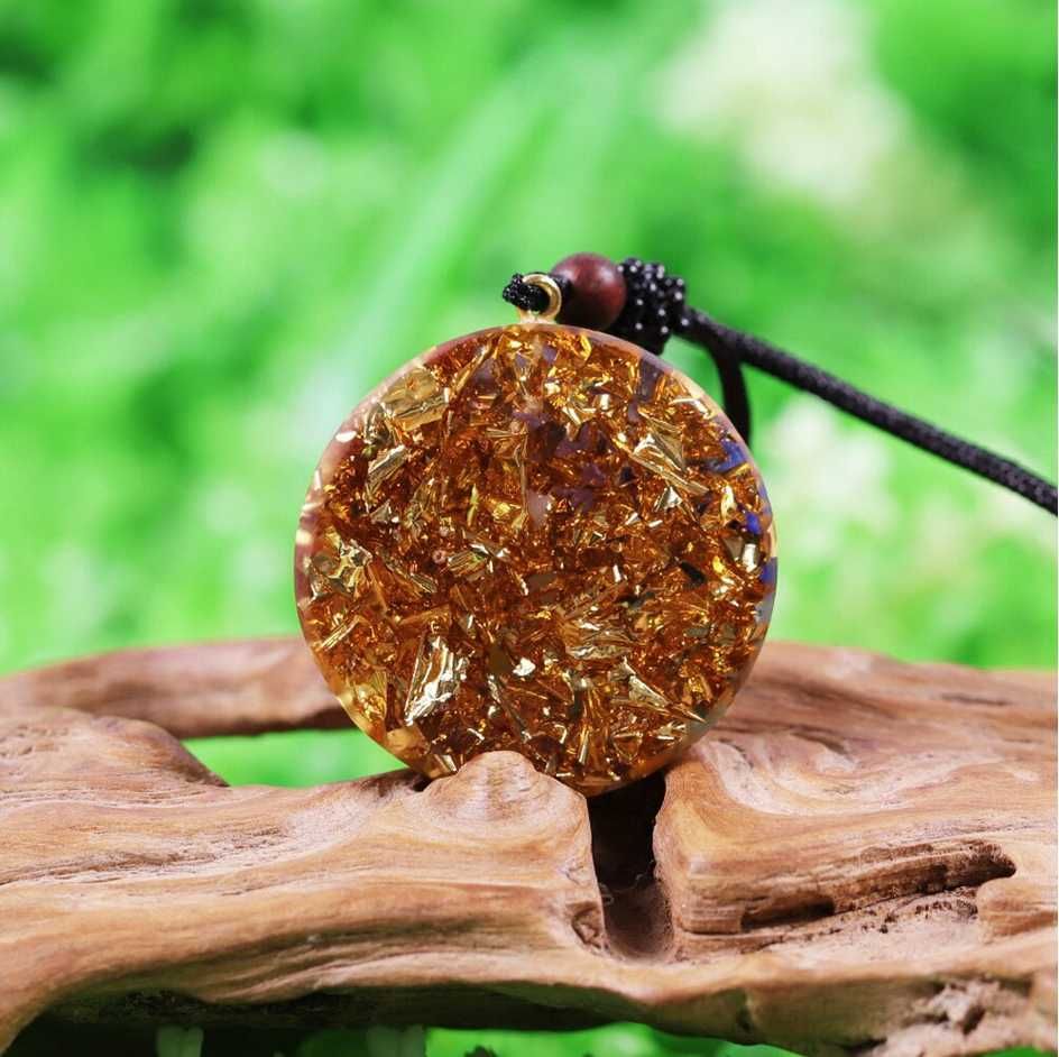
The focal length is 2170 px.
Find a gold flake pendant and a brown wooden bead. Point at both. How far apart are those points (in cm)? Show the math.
Gold flake pendant: pixel (537, 555), depth ≈ 19.2 cm
Brown wooden bead: pixel (590, 291), depth ≈ 20.7 cm
Gap across the image ≈ 2.6 cm
Depth gap = 20.7 - 19.2 = 1.5 cm
Total distance = sqrt(gap across the image^2 + depth gap^2) = sqrt(2.6^2 + 1.5^2) = 3.0 cm
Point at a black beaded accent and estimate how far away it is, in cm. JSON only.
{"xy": [650, 305], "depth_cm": 21.3}
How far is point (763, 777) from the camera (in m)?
0.198
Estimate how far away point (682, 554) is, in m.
0.192
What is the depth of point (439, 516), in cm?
19.2
